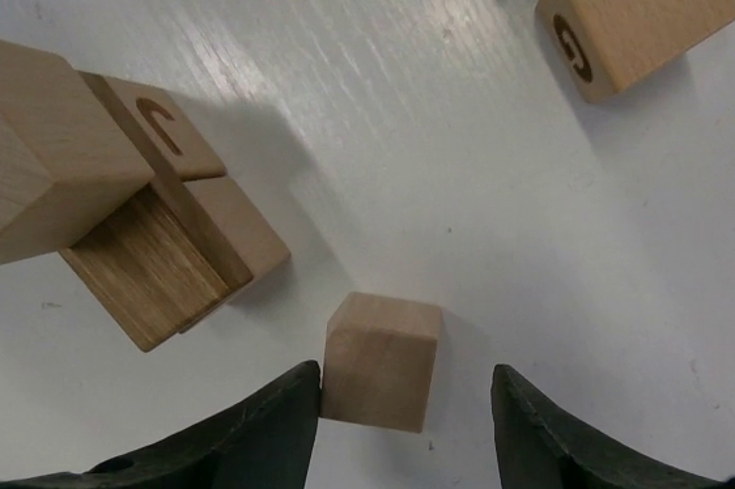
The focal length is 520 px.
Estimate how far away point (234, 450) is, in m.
0.086
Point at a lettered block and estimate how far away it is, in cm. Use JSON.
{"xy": [636, 33], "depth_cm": 11.2}
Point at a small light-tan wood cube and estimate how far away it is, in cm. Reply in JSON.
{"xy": [382, 360], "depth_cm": 13.9}
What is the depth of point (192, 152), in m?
0.140
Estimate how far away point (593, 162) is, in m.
0.148
